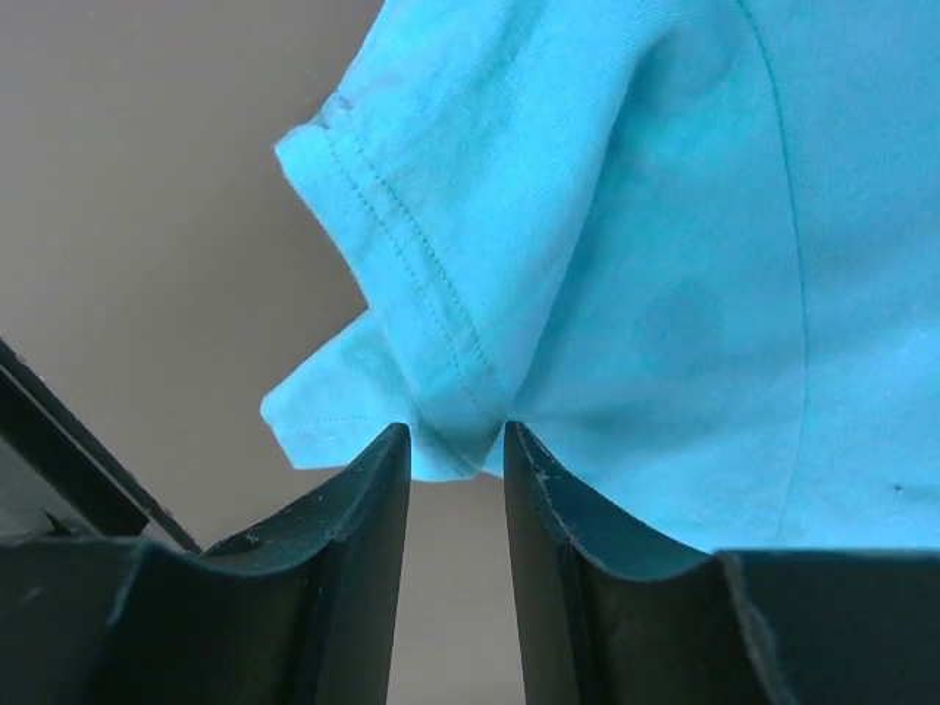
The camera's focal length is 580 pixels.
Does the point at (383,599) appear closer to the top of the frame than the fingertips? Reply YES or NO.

NO

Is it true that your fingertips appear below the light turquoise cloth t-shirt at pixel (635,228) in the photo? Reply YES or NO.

YES

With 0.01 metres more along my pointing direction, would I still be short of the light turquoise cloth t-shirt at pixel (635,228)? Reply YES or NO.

YES

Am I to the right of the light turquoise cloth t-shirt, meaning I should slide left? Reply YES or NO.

NO

